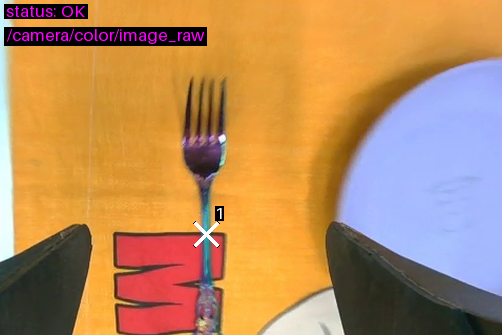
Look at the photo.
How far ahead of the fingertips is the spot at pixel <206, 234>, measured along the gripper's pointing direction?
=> 6.8 cm
